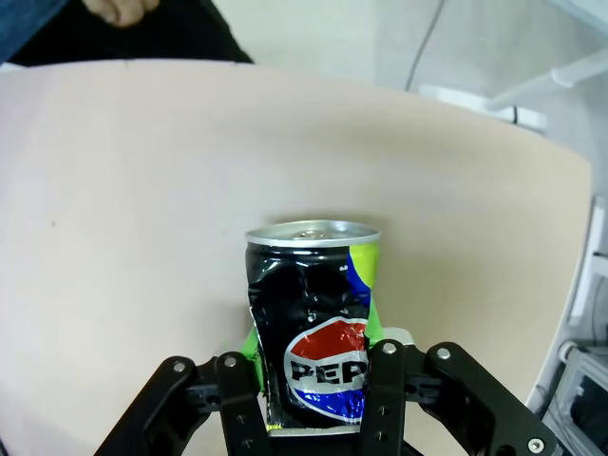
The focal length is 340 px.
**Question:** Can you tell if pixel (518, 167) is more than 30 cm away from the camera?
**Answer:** no

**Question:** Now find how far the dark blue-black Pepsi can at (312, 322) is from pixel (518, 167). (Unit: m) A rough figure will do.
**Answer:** approximately 0.13 m

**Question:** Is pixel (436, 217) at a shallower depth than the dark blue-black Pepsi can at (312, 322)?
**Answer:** no

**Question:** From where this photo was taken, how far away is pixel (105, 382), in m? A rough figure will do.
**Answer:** approximately 0.18 m

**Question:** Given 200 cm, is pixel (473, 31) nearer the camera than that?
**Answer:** yes

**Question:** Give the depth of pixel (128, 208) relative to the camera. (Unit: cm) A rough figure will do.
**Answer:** approximately 16 cm

